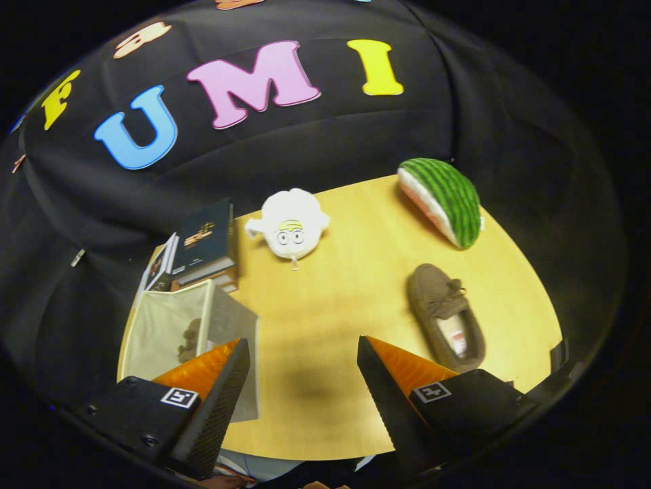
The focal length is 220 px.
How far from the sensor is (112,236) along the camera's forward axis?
2.226 feet

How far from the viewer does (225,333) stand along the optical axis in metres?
0.289

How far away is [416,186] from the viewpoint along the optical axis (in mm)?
475

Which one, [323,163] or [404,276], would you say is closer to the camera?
[404,276]

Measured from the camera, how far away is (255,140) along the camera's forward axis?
0.655 metres

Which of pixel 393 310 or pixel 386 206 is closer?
pixel 393 310

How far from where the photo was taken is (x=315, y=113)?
63.2cm

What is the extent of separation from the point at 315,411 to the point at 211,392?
1.067ft

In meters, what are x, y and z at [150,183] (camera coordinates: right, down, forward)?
(-0.658, -0.284, 0.629)

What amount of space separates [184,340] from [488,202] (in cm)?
125.5

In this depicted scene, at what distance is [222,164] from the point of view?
68.7cm

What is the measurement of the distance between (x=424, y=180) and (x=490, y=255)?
248 mm

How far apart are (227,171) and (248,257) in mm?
392

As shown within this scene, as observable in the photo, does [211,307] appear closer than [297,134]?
Yes

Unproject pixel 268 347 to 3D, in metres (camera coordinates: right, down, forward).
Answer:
(-0.108, 0.234, 0.388)

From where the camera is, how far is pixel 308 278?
495 millimetres

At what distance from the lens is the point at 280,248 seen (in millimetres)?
497
